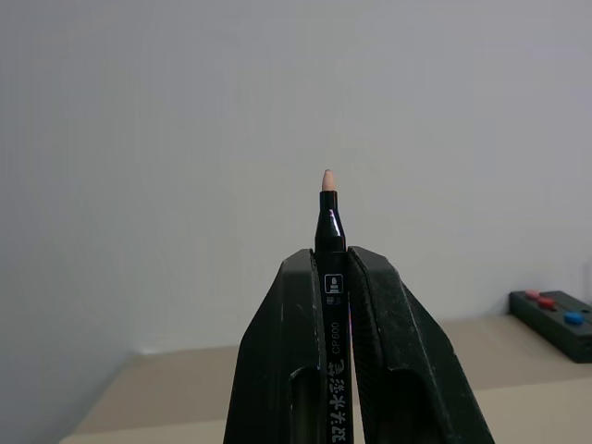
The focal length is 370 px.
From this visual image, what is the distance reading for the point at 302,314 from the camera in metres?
0.068

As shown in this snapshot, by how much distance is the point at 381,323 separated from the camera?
0.216 feet

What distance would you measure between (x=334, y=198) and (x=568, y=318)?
0.564 metres

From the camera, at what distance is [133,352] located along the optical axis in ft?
1.969

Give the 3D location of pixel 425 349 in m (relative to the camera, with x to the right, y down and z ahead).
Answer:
(0.022, 0.021, 0.062)

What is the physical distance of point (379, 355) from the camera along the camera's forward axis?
6.2cm

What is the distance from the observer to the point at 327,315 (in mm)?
91

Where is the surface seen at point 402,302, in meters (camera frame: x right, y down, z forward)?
(0.021, 0.015, 0.071)

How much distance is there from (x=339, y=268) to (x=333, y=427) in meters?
0.038

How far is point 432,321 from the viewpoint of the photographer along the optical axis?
0.225 ft

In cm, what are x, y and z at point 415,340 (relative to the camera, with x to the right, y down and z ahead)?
(2.1, 2.0, 6.3)

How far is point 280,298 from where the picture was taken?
74 millimetres

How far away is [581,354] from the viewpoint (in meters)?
0.467

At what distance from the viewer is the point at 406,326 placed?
66 millimetres

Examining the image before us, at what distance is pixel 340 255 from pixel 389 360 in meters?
0.040
